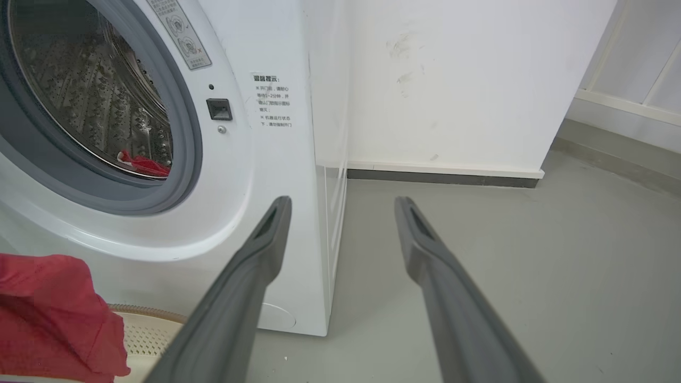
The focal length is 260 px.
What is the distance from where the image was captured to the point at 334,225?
0.546 m

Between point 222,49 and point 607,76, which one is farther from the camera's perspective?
point 607,76

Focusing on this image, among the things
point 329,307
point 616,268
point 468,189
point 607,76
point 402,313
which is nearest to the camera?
point 329,307

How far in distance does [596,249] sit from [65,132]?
4.063ft

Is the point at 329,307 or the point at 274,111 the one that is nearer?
the point at 274,111

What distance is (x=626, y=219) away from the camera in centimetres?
78.7

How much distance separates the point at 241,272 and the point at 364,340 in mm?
557

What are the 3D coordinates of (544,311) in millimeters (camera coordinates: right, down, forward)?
(463, 278, 573)

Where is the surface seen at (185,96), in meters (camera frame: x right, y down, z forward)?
(-0.158, -0.095, 0.267)

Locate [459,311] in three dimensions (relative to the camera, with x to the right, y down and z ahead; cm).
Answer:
(3.2, 3.2, 6.8)

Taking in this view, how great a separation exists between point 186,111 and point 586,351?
81.5 cm

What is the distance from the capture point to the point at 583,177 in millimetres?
971

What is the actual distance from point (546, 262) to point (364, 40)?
2.549ft

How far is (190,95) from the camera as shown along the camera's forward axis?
0.875 ft

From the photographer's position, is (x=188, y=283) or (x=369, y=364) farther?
(x=369, y=364)

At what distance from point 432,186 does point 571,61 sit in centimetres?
51.9

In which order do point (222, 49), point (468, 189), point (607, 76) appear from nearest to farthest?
1. point (222, 49)
2. point (468, 189)
3. point (607, 76)

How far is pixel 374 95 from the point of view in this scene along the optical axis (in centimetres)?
81.5

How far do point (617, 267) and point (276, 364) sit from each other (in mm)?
879

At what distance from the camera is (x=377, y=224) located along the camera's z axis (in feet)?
2.655

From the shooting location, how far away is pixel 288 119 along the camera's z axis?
9.76 inches

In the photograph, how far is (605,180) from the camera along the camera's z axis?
3.120ft

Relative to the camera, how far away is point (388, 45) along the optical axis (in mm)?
725
